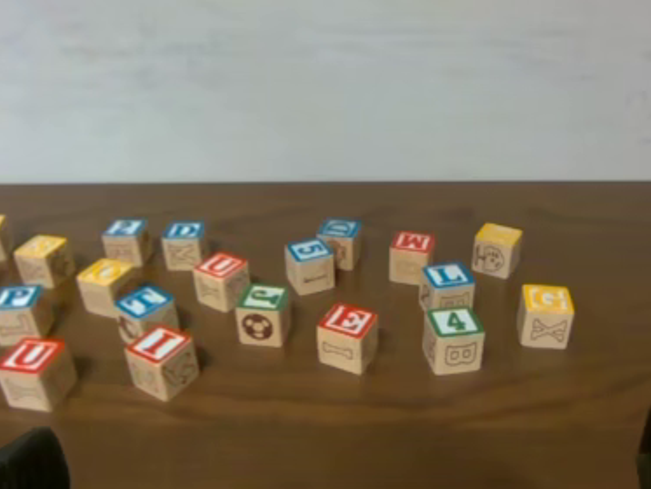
Query: Which side, right or left, should the arm veer to deliberately nudge the light-wood cube near (35, 371)?
Result: Left
Query: If you slide a card upward over the picture from the bottom, which of the yellow-faced cube near (42, 257) or the light-wood cube near (35, 371) disappears later?
Result: The yellow-faced cube
Query: Splitting the image down the middle and listing items per half, on which half's list, right or left, does the light-wood cube near (35, 371) appear?
Result: Left
